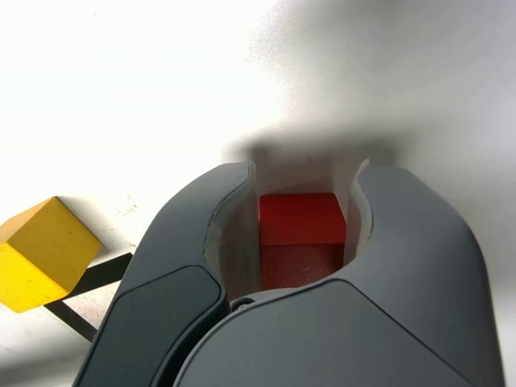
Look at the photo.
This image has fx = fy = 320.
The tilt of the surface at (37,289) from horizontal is 2°.
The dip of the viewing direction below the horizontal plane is 57°.
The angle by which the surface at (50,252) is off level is 90°.
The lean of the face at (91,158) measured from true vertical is 90°.
